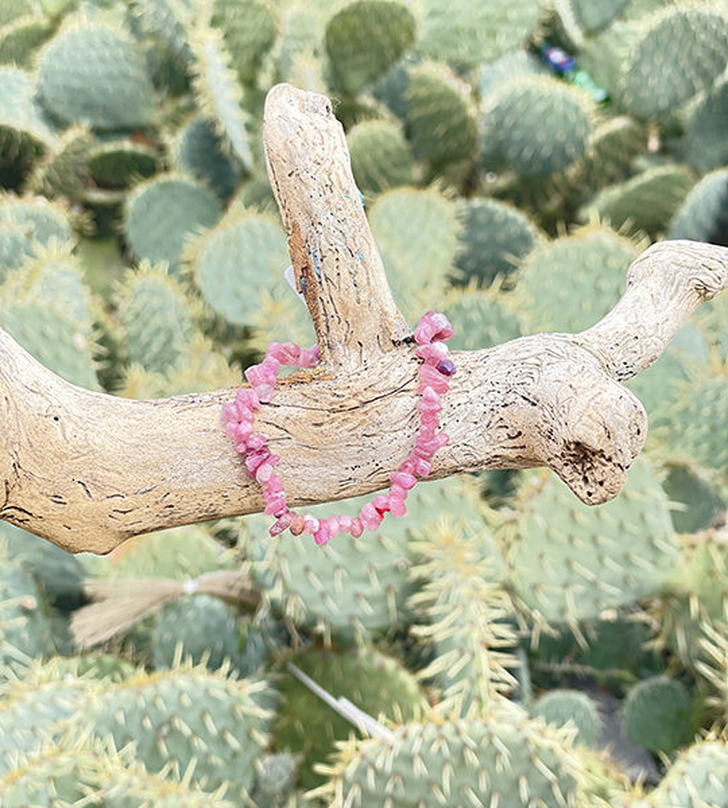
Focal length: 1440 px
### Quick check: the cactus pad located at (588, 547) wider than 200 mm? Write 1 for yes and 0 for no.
0

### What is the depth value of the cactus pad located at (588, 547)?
104.2 cm.

